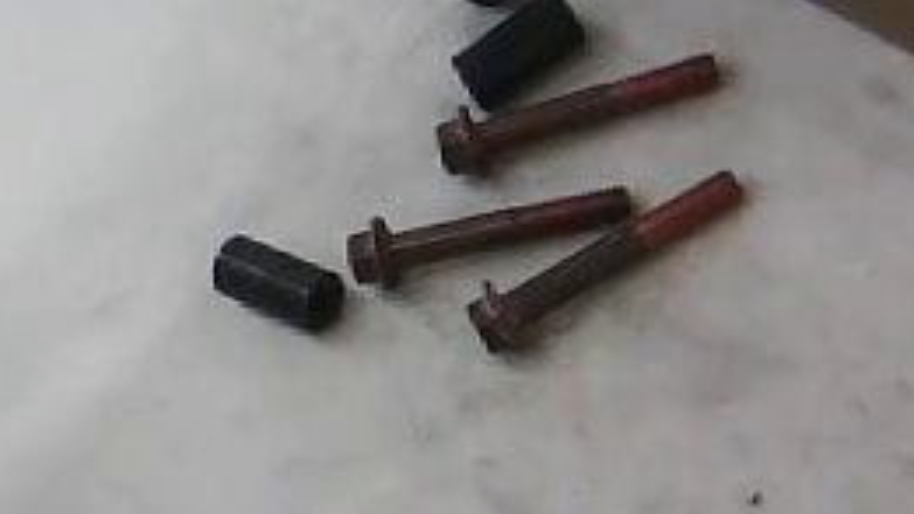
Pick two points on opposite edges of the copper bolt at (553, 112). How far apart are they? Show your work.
Physical span ≈ 7.3 cm
Edge pixels: (442, 151), (713, 57)
Span in the image = sqrt((713 - 442)^2 + (151 - 57)^2) = 287 px
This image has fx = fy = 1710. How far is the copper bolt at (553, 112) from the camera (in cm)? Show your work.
Distance = focal length * physical span / span in the image = 1710 * 7.3 / 287 = 43.5 cm
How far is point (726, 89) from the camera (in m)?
0.440
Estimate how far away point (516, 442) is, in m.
0.425
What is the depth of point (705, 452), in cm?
40.4
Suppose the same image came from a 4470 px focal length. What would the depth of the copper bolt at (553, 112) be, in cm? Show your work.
Distance = focal length * physical span / span in the image = 4470 * 7.3 / 287 = 113.7 cm
